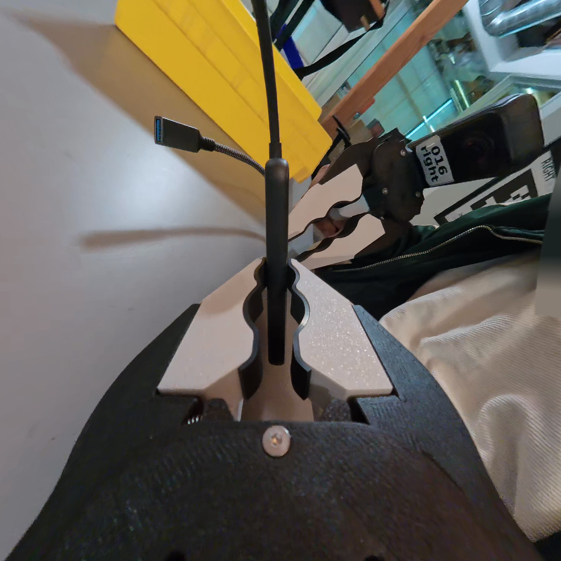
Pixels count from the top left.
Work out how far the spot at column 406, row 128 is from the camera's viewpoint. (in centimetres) 490.3cm.
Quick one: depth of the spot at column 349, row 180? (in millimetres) 194mm.
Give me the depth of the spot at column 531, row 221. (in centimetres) 26.1cm.
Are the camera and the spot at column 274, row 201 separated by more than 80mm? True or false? True.
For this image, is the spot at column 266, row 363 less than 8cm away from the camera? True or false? False.
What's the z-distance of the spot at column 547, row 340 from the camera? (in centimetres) 20.4cm.
